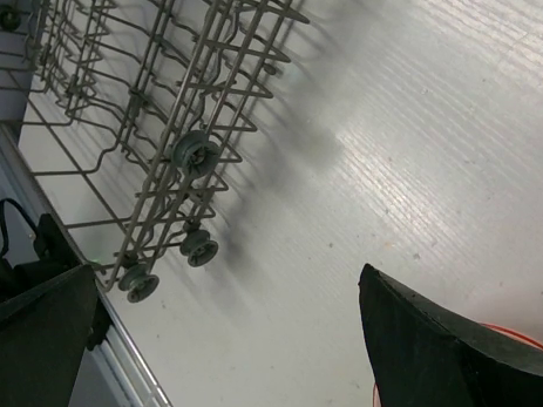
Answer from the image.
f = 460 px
Between the surface at <495, 147> and the surface at <230, 379>, what's closest to the camera? Return JSON.
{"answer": "surface at <495, 147>"}
In this image, which is closer: the surface at <194, 114> or the surface at <32, 8>? Return JSON.
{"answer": "surface at <194, 114>"}
How much distance lies between the surface at <32, 8> and the surface at <230, 379>, point to point, in m? Return JSON.
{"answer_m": 0.540}
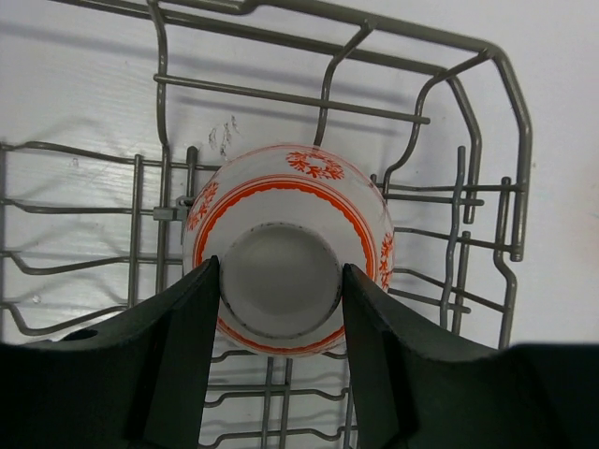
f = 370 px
Between the surface at <534, 364> and the surface at <266, 382>, what's closest to the camera? Return JSON.
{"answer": "surface at <534, 364>"}
In this image, which is closer: the surface at <570, 295> or the surface at <311, 63>? Return JSON.
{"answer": "surface at <311, 63>"}
How much distance lies between the surface at <534, 364> and the surface at <244, 364>, point to point, in m? Return JSON.
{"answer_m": 0.230}
